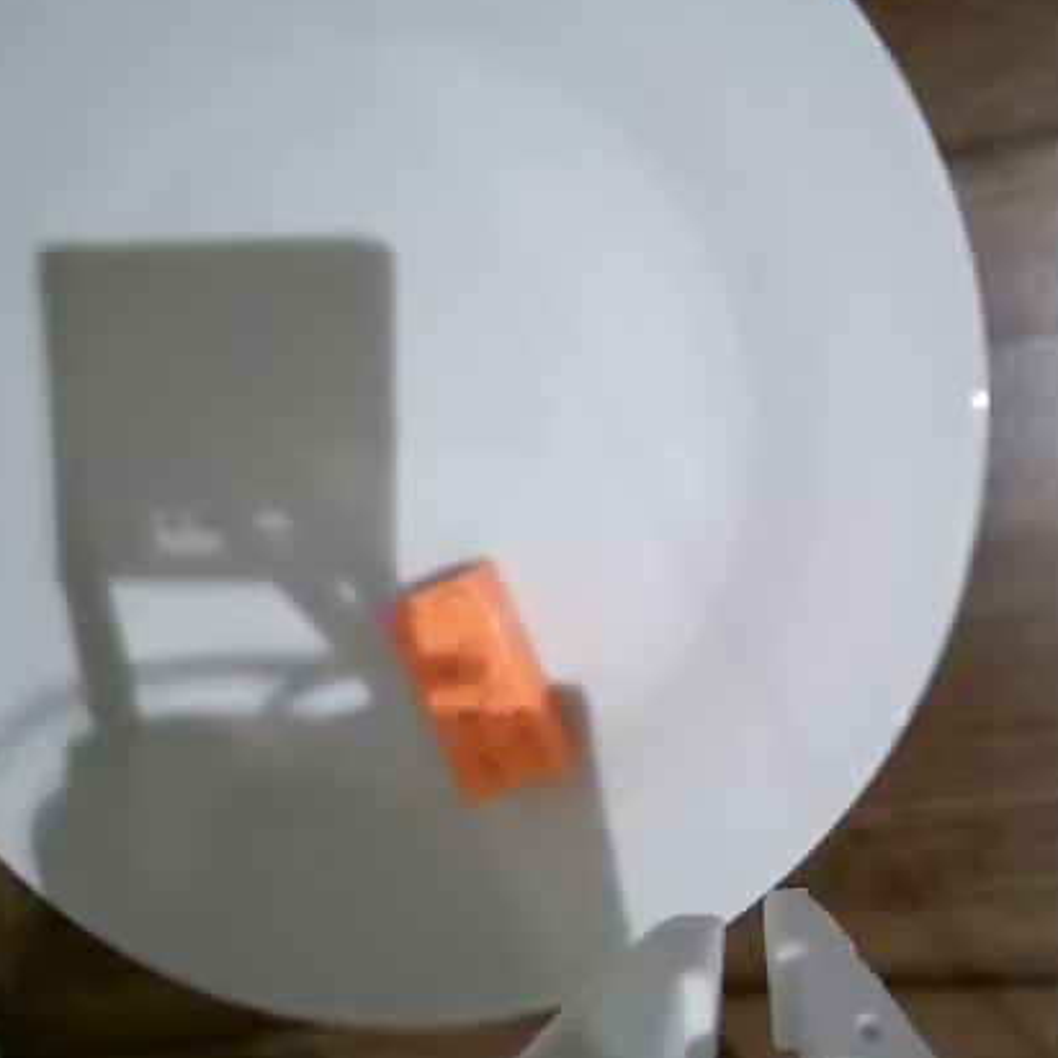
required jaw opening for the orange lego block: 2 cm
distance camera to the orange lego block: 14 cm
the plate z-depth: 14 cm
